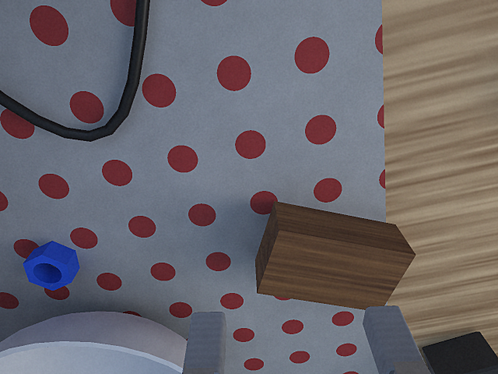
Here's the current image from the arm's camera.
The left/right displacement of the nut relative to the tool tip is 4.3 inches left.
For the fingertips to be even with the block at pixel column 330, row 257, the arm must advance 1.5 inches.
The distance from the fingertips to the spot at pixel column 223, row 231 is 2.6 inches.
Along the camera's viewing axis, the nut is 6.5 inches out.
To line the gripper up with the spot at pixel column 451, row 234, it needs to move 3.3 inches right.
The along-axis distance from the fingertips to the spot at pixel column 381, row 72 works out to 2.5 inches.
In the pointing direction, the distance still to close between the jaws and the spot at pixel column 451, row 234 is 2.4 inches.
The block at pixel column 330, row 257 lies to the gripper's right.
